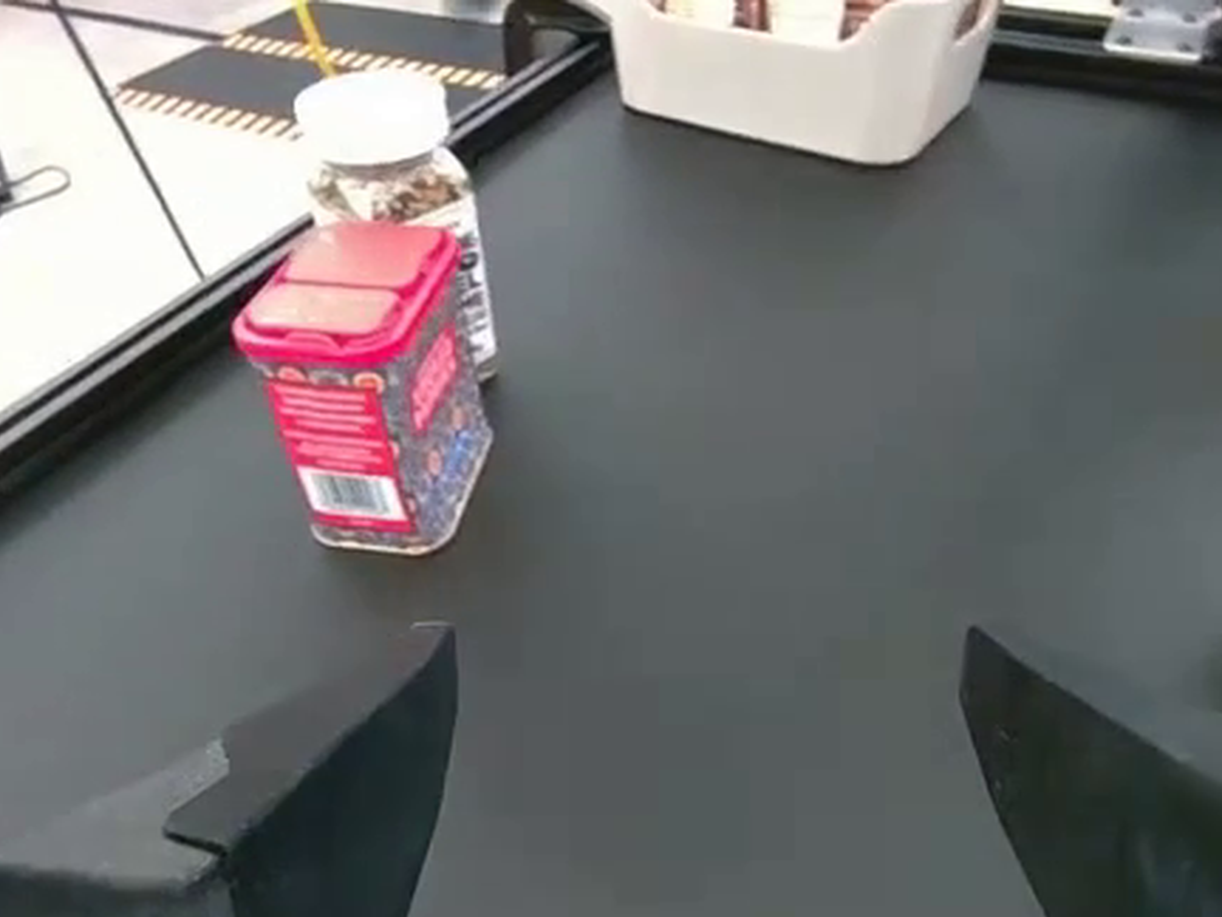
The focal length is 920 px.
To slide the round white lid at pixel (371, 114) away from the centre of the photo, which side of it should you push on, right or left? Right.
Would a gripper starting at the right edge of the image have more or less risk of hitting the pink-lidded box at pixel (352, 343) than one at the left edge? Less.
